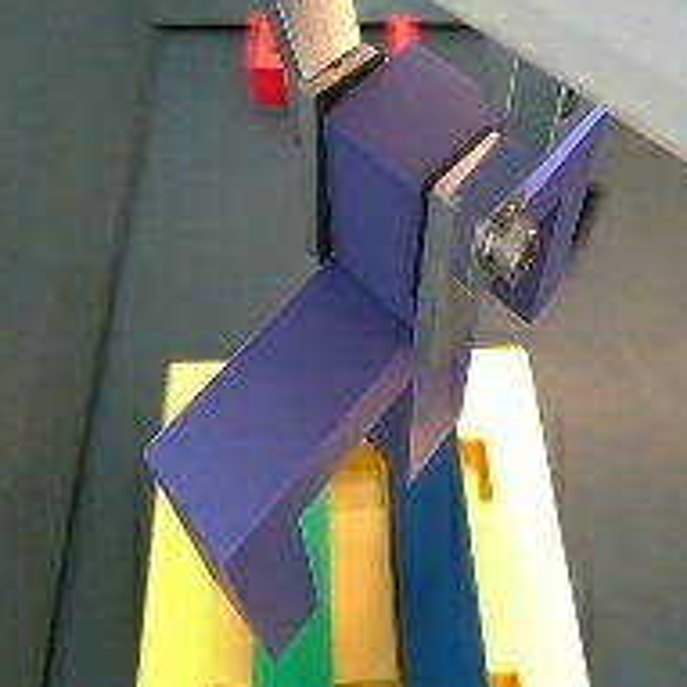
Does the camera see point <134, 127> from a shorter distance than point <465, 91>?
No
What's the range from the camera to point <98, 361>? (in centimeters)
42.1
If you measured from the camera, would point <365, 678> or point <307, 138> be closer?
point <307, 138>
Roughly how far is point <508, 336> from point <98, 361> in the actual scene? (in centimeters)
31.2
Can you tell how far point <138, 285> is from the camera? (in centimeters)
45.8
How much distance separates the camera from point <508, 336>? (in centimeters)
43.8
